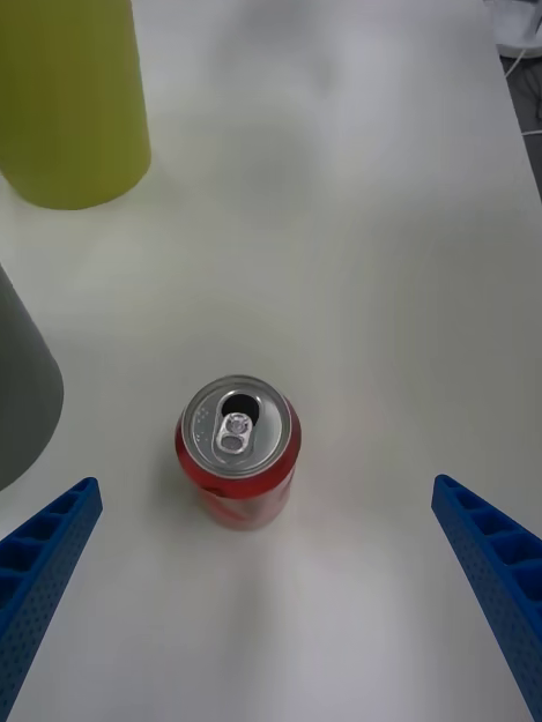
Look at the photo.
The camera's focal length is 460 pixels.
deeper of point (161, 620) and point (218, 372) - Point (218, 372)
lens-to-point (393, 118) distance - 56.2 cm
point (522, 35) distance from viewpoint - 215.7 cm
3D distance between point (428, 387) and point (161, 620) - 26.3 cm
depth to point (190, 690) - 27.2 cm
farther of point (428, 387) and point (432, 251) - Point (432, 251)
